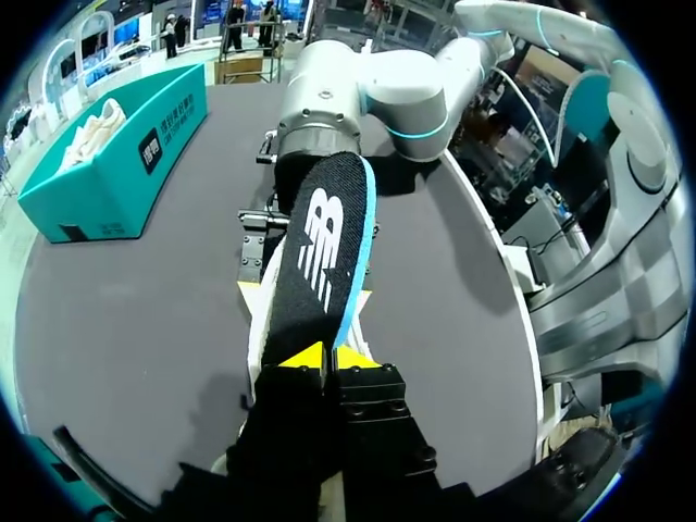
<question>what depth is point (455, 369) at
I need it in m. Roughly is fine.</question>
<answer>approx. 0.24 m</answer>
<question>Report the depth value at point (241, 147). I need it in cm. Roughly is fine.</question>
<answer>approx. 35 cm</answer>
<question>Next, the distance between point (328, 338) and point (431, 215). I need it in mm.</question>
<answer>approx. 332 mm</answer>
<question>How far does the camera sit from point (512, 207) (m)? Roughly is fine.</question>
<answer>approx. 1.65 m</answer>
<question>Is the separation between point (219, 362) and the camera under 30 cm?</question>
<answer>yes</answer>
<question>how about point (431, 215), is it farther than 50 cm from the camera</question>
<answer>no</answer>
